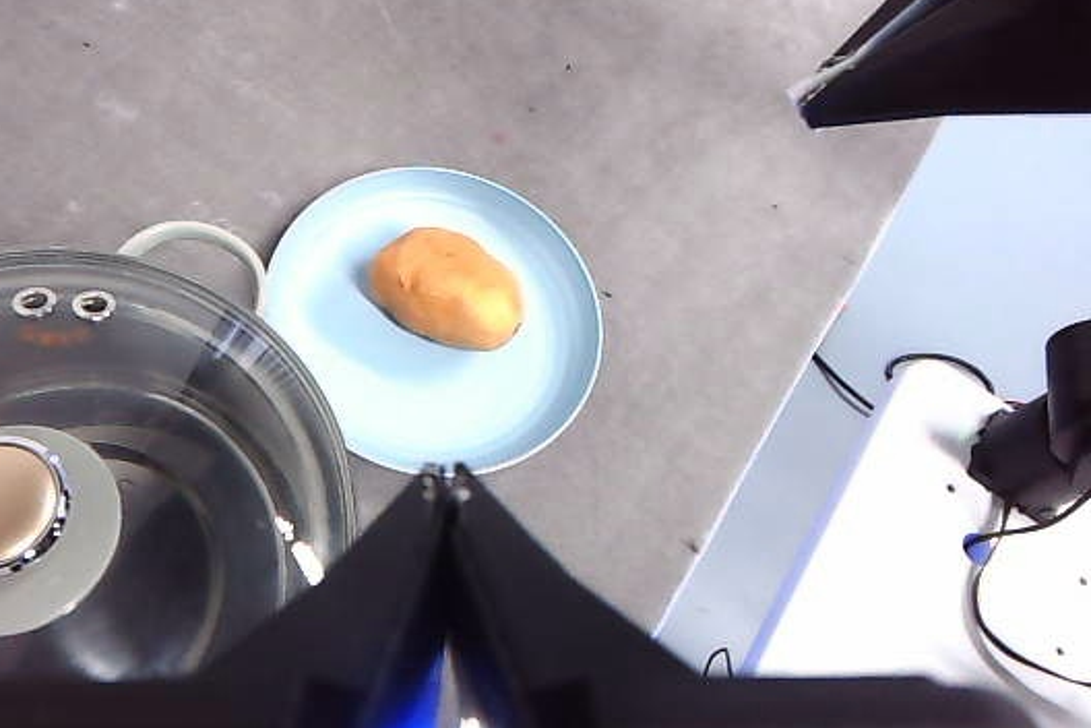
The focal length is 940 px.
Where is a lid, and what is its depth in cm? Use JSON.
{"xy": [54, 464], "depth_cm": 30.5}
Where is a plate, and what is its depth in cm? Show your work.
Position in the image: (418, 402)
Edge pixels: (354, 180), (531, 454)
Size in the image = √((531 − 354)² + (454 − 180)²) = 326 px
Actual size ≈ 19.9 cm
Depth = focal length × actual size ÷ size in the image = 940 × 19.9 ÷ 326 = 57.4 cm
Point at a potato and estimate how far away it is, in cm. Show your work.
Position in the image: (437, 282)
Edge pixels: (378, 253), (520, 324)
Size in the image = √((520 − 378)² + (324 − 253)²) = 159 px
Actual size ≈ 9.0 cm
Depth = focal length × actual size ÷ size in the image = 940 × 9.0 ÷ 159 = 53.2 cm
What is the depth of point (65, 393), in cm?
40.4
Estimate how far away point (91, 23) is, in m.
0.622
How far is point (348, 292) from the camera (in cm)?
56.3
